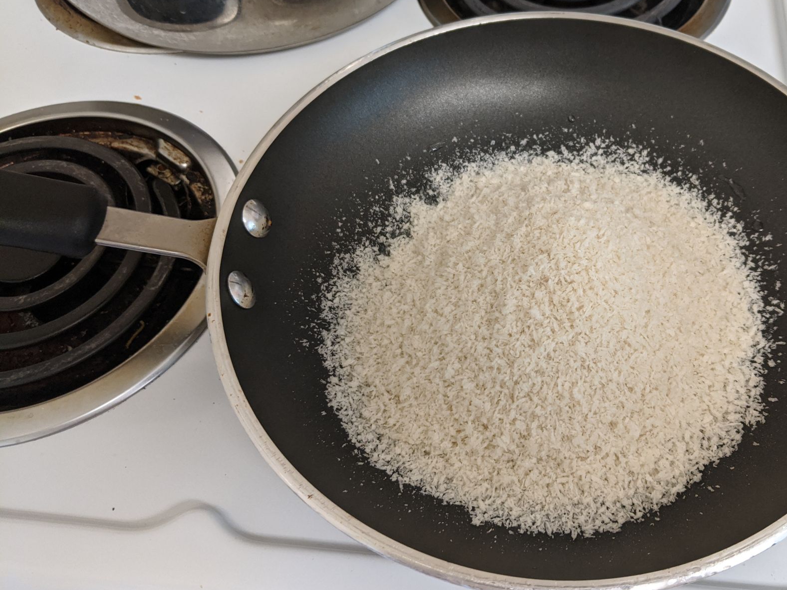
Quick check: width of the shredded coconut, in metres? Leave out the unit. 0.194
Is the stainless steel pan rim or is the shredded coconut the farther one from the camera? shredded coconut
